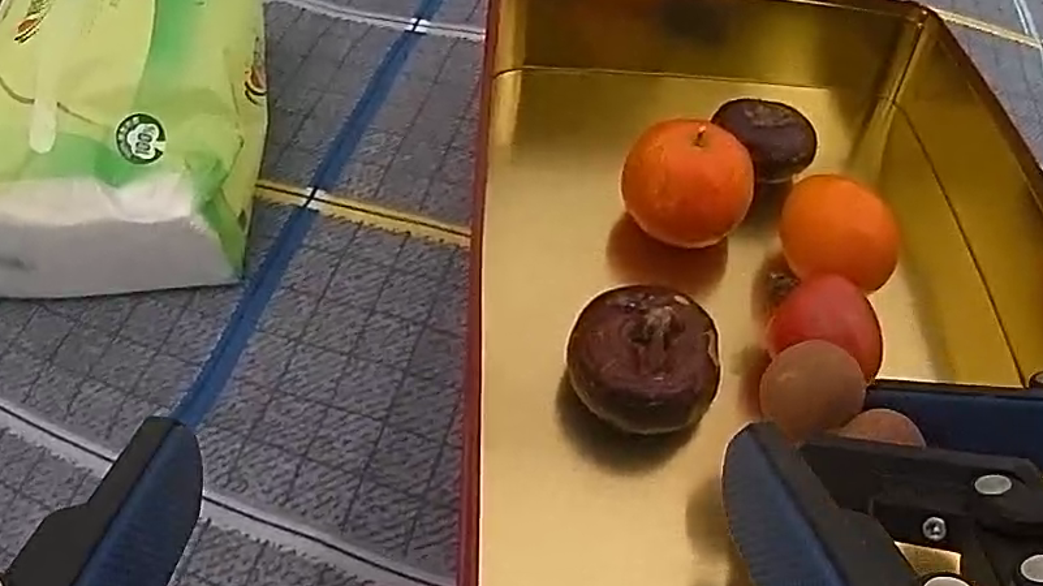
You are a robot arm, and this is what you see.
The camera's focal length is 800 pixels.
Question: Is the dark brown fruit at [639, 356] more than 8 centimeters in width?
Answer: No.

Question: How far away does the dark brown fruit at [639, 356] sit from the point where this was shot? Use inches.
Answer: Roughly 7.6 inches.

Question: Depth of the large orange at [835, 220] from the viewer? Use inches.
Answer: Roughly 8.5 inches from the viewpoint.

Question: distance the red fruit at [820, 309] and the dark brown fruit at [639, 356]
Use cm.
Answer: roughly 5.2 centimeters

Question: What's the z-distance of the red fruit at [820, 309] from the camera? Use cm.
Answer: Approximately 19.6 centimeters.

